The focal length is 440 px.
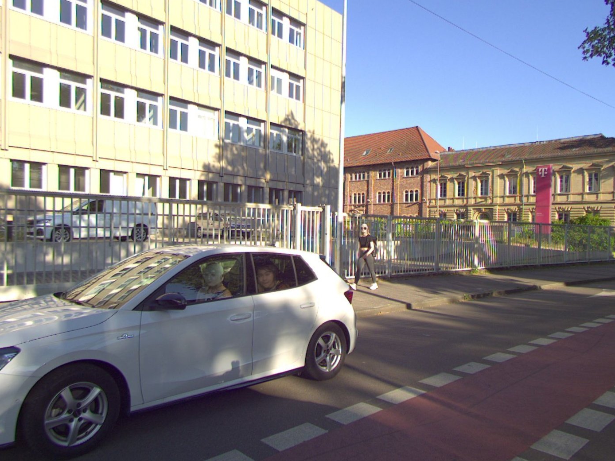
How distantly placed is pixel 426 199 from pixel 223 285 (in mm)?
60806

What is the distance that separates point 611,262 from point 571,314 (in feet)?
59.5

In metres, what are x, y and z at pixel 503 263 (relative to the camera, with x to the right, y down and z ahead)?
(7.86, 1.27, 18.17)

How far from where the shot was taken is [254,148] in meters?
35.2

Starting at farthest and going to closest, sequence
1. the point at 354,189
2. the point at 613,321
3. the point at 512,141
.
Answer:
the point at 354,189, the point at 512,141, the point at 613,321

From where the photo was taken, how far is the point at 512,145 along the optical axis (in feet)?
193

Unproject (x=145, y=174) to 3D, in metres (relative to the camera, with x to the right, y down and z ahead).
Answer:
(-10.69, -3.56, 28.33)

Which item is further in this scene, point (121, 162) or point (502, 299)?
point (121, 162)

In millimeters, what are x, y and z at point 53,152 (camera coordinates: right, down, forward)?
(-14188, -4225, 23868)

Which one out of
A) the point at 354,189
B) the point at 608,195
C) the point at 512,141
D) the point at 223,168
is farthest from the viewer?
the point at 354,189

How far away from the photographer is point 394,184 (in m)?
65.9

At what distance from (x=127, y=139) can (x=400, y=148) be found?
4739 centimetres

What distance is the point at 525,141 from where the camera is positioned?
5841cm

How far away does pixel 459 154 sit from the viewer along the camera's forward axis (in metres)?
62.6

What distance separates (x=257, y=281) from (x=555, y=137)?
6156cm

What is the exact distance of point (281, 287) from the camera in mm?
4495

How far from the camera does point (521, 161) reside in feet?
178

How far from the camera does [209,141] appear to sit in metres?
31.9

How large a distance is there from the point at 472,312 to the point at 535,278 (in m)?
7.67

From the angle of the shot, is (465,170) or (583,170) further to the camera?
(465,170)

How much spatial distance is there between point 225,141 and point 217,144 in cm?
84

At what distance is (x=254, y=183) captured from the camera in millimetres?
35132

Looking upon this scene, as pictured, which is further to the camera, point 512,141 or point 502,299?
point 512,141
